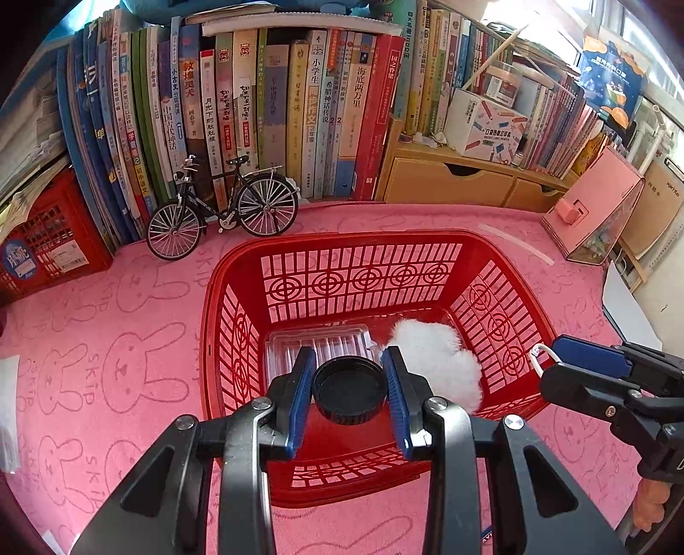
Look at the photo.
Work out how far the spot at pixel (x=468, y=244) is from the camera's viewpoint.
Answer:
0.202 meters
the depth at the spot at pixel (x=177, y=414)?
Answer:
0.153 meters
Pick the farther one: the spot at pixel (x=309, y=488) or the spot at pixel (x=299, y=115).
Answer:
the spot at pixel (x=299, y=115)
